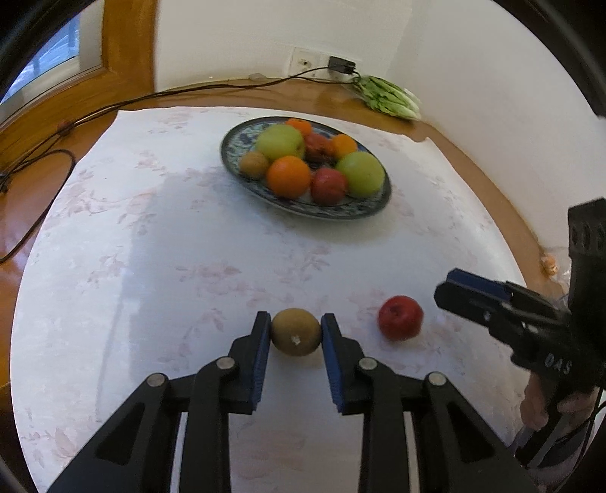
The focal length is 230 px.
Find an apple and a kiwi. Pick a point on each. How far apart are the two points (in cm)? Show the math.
Apple: at (278, 141), depth ≈ 17.8 cm
Kiwi: at (295, 329), depth ≈ 10.7 cm
Difference in the image plane ≈ 13.3 cm
Depth difference = 17.8 − 10.7 = 7.1 cm
Total distance = √(difference in the image plane² + depth difference²) = √(13.3² + 7.1²) = 15.1 cm
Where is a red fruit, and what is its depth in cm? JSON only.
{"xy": [400, 315], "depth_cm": 12.9}
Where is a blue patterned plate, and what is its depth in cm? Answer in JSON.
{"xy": [241, 139], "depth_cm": 21.5}
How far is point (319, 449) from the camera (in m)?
0.100
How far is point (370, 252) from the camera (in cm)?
18.7
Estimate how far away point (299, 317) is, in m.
0.111
